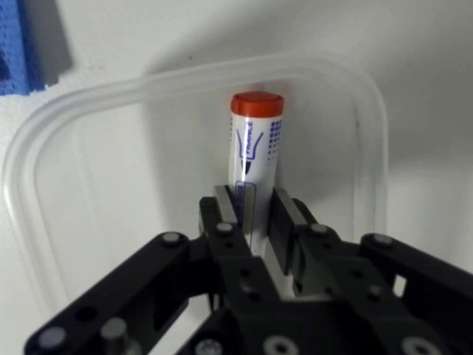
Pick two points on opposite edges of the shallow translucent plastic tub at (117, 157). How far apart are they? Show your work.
True size: about 19.1 cm
Edge pixels: (12, 217), (385, 123)
Apparent size = sqrt((385 - 12)^2 + (217 - 123)^2) = 385 px
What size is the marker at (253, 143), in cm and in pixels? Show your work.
True size: about 5.7 cm
Edge pixels: (245, 230), (258, 92)
Apparent size = sqrt((258 - 245)^2 + (230 - 92)^2) = 139 px
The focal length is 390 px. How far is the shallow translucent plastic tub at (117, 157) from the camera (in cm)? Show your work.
Distance from the camera = focal length * true size / apparent size = 390 * 19.1 / 385 = 19.3 cm
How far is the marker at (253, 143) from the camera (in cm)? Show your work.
Distance from the camera = focal length * true size / apparent size = 390 * 5.7 / 139 = 16.0 cm
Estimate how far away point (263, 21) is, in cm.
16.0
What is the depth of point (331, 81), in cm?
16.8
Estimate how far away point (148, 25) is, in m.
0.16
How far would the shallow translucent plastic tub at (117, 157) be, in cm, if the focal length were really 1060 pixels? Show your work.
Distance from the camera = focal length * true size / apparent size = 1060 * 19.1 / 385 = 52.6 cm
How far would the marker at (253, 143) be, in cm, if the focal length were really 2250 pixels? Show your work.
Distance from the camera = focal length * true size / apparent size = 2250 * 5.7 / 139 = 92.3 cm
